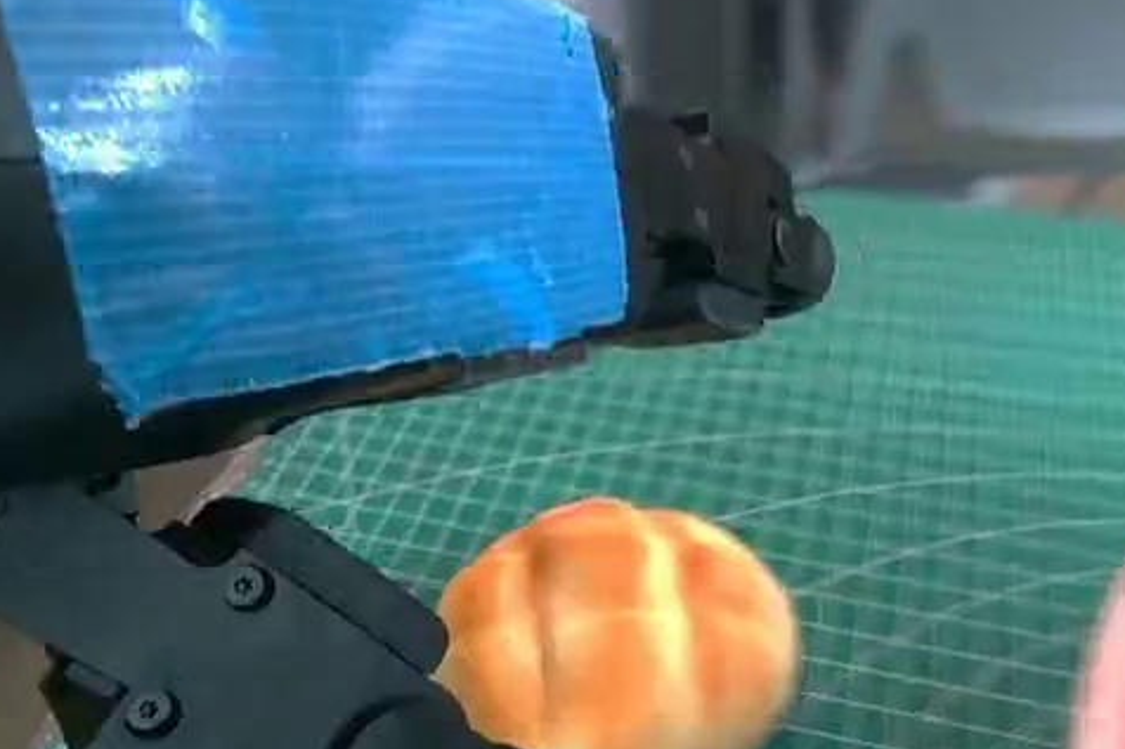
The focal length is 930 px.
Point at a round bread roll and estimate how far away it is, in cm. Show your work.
Location: (622, 650)
Endpoints: (483, 554), (764, 737)
Span in pixels = √((764 - 483)² + (737 - 554)²) = 335 px
Real span ≈ 7.0 cm
Depth = focal length × real span / span in pixels = 930 × 7.0 / 335 = 19.4 cm
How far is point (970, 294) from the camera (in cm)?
32.0
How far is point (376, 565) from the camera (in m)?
0.253
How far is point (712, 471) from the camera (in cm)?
27.1
